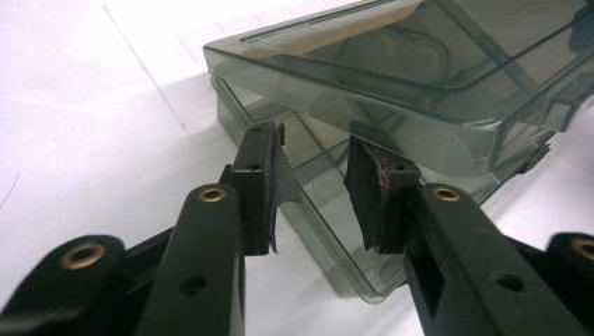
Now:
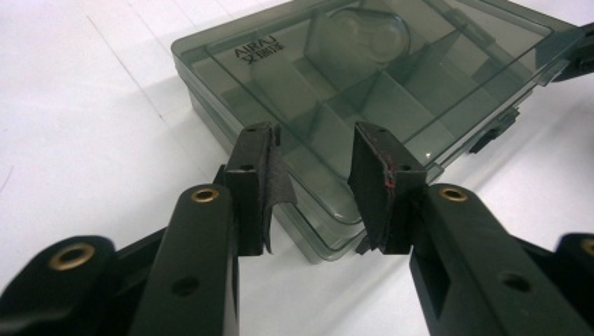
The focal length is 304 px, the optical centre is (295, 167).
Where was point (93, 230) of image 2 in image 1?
hidden
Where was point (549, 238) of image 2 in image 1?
hidden
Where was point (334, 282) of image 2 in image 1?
[362, 316]
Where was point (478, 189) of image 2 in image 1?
[500, 221]
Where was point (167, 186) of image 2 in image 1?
hidden
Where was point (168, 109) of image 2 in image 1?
[190, 118]
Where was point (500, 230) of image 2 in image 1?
on the gripper
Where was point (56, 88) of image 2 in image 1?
[68, 85]
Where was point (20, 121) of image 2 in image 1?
[26, 120]
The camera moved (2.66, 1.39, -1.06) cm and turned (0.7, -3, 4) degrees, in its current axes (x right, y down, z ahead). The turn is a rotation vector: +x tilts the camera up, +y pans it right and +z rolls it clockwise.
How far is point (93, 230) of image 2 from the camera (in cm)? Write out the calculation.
Same point in image 1: hidden, so can't triangulate
Depth ≈ 15.1 cm
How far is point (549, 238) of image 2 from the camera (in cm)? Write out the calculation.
Same point in image 1: hidden, so can't triangulate
Depth ≈ 19.7 cm
